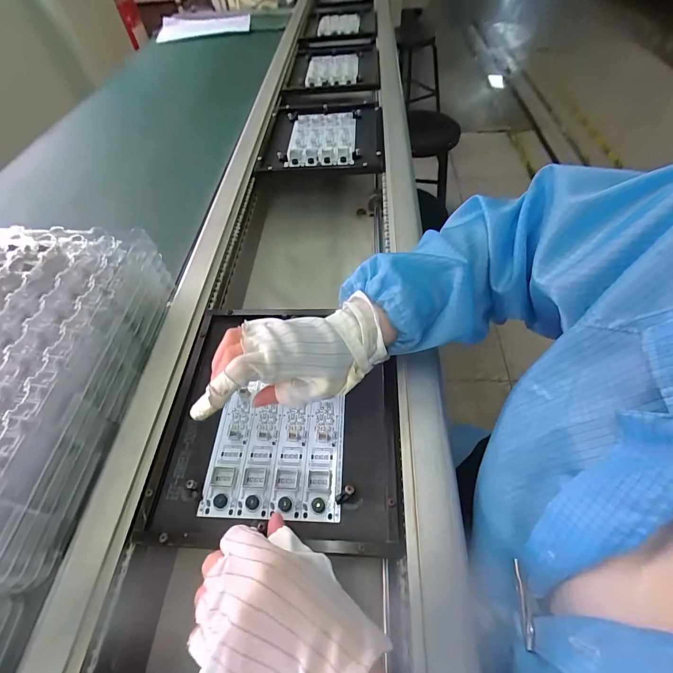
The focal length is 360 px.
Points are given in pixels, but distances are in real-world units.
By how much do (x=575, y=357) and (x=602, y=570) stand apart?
132 mm

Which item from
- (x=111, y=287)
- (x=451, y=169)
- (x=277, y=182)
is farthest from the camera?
(x=451, y=169)

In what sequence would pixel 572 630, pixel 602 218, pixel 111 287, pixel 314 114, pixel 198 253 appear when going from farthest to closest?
pixel 314 114, pixel 198 253, pixel 111 287, pixel 602 218, pixel 572 630

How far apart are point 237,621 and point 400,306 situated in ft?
0.816

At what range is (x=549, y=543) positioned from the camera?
0.238 meters

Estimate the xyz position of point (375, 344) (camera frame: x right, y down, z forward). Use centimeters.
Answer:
(3.5, 0.7, 32.5)

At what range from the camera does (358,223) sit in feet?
2.392

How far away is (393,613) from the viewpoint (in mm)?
278

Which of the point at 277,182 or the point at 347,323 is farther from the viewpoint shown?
the point at 277,182

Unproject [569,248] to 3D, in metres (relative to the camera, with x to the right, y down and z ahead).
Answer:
(0.182, -0.069, 0.279)

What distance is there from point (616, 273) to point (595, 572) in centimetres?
19.4

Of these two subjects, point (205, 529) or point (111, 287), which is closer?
point (205, 529)

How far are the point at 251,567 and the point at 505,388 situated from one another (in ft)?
3.810

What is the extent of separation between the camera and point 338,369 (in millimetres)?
301

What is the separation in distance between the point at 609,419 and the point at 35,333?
48.2 cm

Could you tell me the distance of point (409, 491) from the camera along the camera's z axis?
333mm

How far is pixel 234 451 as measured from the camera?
1.173ft

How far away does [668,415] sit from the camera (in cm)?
19.0

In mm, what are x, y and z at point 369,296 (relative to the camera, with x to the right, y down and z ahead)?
(31, -38, 339)

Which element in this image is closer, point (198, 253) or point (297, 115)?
point (198, 253)

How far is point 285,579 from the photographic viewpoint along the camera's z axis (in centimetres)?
22.1

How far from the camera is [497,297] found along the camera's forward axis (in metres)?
0.352

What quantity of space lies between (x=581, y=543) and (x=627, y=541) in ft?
0.087
